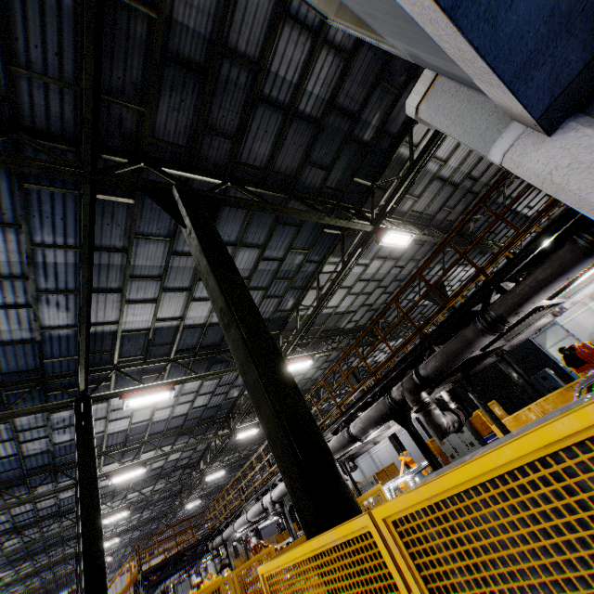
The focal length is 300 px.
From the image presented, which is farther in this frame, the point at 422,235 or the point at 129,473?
the point at 129,473

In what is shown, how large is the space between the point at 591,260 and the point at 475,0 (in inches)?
199

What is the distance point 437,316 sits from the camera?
11070 millimetres

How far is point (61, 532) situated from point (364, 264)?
2317cm

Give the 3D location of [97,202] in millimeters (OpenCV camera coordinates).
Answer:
(-4268, -2020, 6367)

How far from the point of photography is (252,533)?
23625 mm

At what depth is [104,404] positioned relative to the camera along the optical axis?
11.9 m

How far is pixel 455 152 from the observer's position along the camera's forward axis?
1050 centimetres

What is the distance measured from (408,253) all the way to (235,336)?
41.2 feet

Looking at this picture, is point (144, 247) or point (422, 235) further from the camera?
point (422, 235)

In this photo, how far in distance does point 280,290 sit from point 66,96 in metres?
8.11

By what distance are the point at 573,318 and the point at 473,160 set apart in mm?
19816

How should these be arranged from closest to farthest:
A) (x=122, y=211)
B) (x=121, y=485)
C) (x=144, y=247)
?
1. (x=122, y=211)
2. (x=144, y=247)
3. (x=121, y=485)

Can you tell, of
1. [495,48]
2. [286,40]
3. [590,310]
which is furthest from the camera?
[590,310]

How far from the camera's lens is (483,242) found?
1614 centimetres

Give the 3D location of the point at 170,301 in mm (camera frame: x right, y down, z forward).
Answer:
(-4029, 133, 9445)

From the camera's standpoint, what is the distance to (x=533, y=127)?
2.56m

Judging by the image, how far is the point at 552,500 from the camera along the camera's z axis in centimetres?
116

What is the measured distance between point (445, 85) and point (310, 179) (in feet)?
18.0

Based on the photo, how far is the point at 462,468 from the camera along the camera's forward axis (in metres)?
1.39

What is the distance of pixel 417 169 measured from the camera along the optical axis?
8.45 m

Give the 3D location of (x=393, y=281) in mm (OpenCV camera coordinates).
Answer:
(5197, -821, 15914)

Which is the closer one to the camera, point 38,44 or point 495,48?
point 495,48
